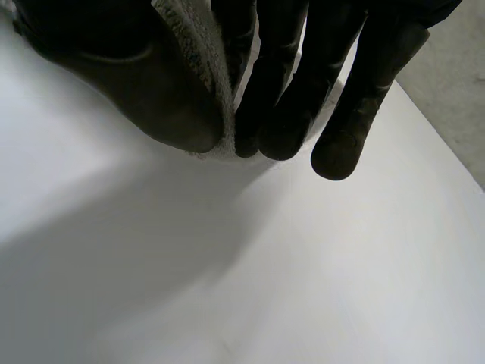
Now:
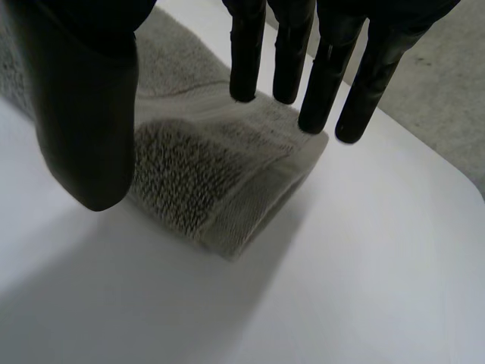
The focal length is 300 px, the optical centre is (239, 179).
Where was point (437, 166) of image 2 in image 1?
[463, 186]
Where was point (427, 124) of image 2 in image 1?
[468, 143]
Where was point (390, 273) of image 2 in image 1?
[383, 268]
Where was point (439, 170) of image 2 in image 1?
[463, 190]
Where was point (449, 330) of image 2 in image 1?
[413, 316]
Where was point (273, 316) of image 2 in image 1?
[296, 276]
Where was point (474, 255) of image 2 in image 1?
[460, 271]
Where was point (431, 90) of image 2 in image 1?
[482, 112]
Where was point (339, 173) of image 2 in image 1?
[367, 182]
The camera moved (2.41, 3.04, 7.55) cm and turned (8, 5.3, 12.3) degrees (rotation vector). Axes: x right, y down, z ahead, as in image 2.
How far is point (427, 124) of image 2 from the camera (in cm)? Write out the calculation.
In image 1: (468, 143)
Lens distortion: small
Corrected for the turn = (468, 143) rotated by (-8, -5.3, -12.3) degrees = (416, 144)
Parallax in y = 144 - 124 = 20 px
Pixels from centre = 144 - 179 = -35 px
Depth = (focal length * move down - pixels from centre * move ahead) / parallax = (300 * 3.04 - (-35) * 7.55) / 20 = (912 - (-264.25)) / 20 = 1176.25 / 20 = 58.8 cm
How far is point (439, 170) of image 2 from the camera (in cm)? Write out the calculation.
In image 1: (463, 190)
Lens distortion: small
Corrected for the turn = (463, 190) rotated by (-8, -5.3, -12.3) degrees = (425, 187)
Parallax in y = 187 - 170 = 17 px
Pixels from centre = 187 - 179 = 8 px
Depth = (focal length * move down - pixels from centre * move ahead) / parallax = (300 * 3.04 - 8 * 7.55) / 17 = (912 - 60.4) / 17 = 851.6 / 17 = 50.1 cm
